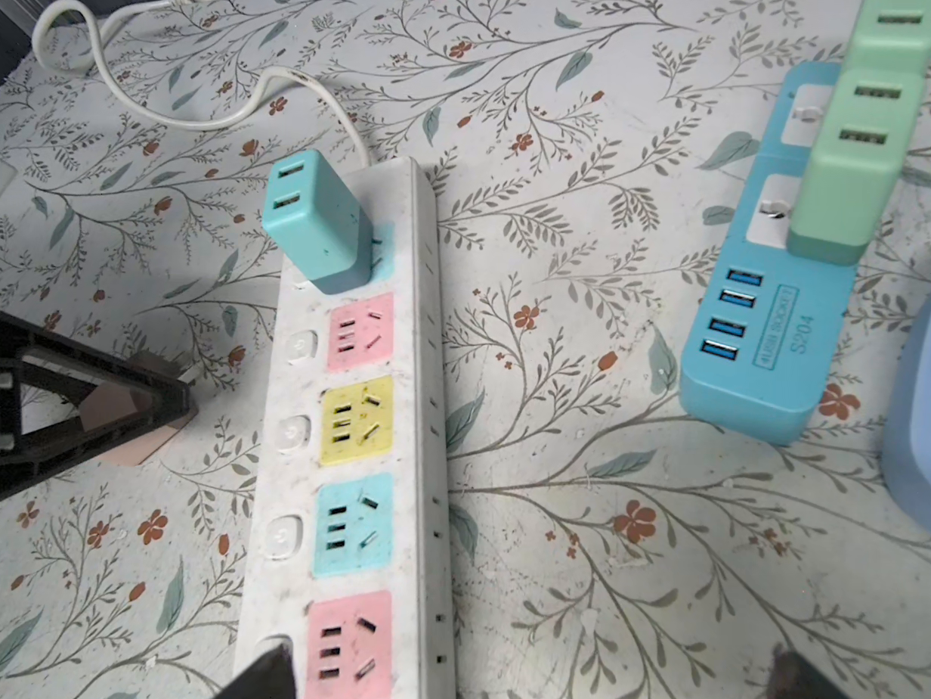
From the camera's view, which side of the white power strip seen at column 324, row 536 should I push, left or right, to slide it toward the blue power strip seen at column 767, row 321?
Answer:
Left
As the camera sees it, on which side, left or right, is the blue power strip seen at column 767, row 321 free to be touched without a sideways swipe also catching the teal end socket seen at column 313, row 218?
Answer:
Right
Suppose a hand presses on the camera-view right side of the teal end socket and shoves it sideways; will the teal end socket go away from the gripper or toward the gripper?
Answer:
Away from the gripper
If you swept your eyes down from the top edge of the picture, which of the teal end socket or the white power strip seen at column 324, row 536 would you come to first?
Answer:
The teal end socket
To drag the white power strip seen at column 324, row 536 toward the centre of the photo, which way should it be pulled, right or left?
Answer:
Right
